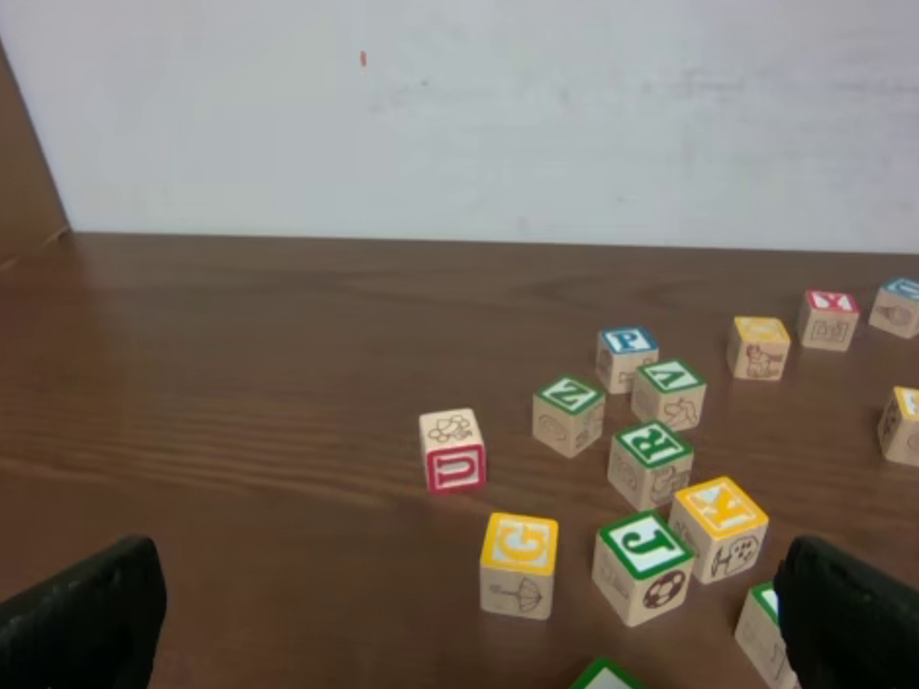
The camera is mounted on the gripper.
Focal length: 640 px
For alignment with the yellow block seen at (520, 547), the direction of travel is right.
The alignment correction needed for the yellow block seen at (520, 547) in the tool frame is 1 inch to the right and 5 inches down.
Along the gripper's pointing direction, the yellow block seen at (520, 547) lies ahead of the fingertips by 5 inches.
